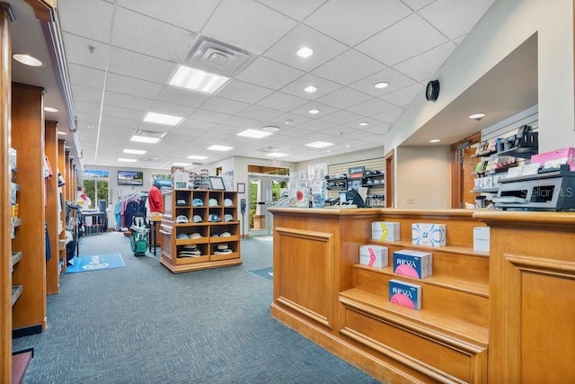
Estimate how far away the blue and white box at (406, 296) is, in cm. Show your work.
Endpoints: (388, 294), (421, 294)
Actual size ≈ 24.9 cm
Size in the image = 421 - 388 = 33 px
Focal length ≈ 290 px
Distance = focal length · actual size / size in the image = 290 · 24.9 / 33 = 218.8 cm
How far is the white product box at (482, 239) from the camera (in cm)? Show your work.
Endpoints: (481, 226), (481, 252)
Actual size ≈ 18.0 cm
Size in the image = 252 - 226 = 26 px
Distance = focal length · actual size / size in the image = 290 · 18.0 / 26 = 200.8 cm
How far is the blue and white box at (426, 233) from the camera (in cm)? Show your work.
Endpoints: (411, 235), (446, 235)
Actual size ≈ 27.0 cm
Size in the image = 446 - 411 = 35 px
Distance = focal length · actual size / size in the image = 290 · 27.0 / 35 = 223.7 cm
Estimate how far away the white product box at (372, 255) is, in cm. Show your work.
Endpoints: (359, 256), (388, 256)
Actual size ≈ 24.9 cm
Size in the image = 388 - 359 = 29 px
Distance = focal length · actual size / size in the image = 290 · 24.9 / 29 = 249.0 cm
